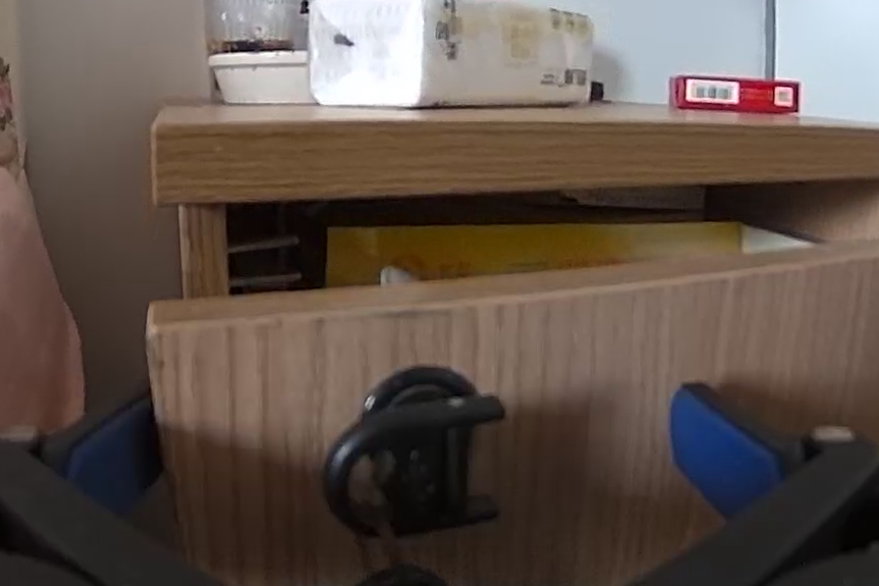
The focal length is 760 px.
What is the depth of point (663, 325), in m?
0.141
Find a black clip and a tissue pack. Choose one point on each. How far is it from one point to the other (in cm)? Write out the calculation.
Black clip: at (417, 468), depth ≈ 11.7 cm
Tissue pack: at (452, 49), depth ≈ 34.9 cm
Gap in the image plane ≈ 11.8 cm
Depth gap = 34.9 - 11.7 = 23.2 cm
Straight-line distance = √(gap in the image plane² + depth gap²) = √(11.8² + 23.2²) = 26.0 cm
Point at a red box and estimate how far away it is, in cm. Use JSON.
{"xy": [733, 93], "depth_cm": 47.7}
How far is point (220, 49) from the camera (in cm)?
54.0
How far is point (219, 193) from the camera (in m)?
0.231
